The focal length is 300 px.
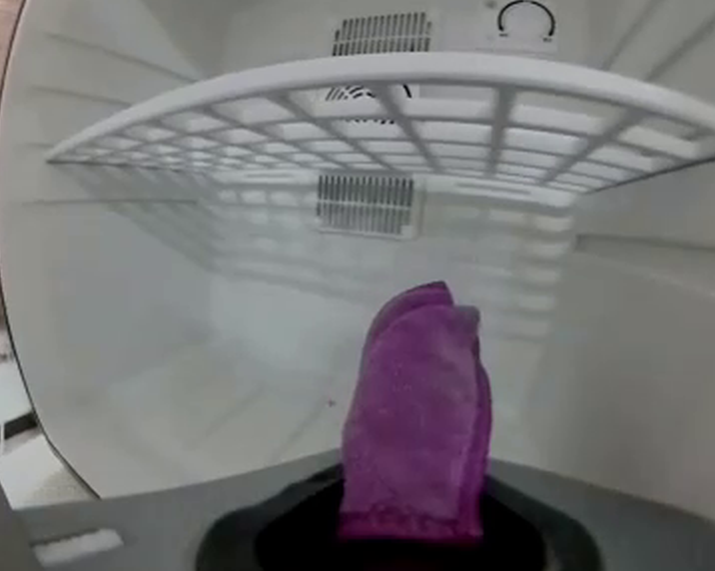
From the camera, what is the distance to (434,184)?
0.231 m

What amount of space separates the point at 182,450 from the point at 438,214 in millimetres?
261

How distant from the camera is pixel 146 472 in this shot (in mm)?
159

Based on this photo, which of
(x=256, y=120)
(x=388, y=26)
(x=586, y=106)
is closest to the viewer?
(x=256, y=120)

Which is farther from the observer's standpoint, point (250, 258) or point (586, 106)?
point (250, 258)

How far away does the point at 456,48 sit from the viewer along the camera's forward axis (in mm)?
200

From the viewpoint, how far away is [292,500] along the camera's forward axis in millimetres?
68

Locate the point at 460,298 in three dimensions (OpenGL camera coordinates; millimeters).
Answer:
(84, -10, -236)

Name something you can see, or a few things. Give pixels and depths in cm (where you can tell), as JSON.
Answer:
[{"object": "purple cloth", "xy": [416, 402], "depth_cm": 8.2}, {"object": "wire shelf", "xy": [416, 112]}]

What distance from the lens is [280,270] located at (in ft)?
0.984

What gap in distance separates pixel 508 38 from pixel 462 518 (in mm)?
296

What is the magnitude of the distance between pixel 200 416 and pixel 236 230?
7.26 inches

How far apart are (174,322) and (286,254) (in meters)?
0.137

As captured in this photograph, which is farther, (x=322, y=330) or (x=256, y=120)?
(x=322, y=330)

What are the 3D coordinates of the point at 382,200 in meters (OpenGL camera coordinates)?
(0.020, 0.072, -0.251)

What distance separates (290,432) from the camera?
0.216 m

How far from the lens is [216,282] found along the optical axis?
332mm

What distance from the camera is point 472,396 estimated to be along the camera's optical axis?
8.0cm
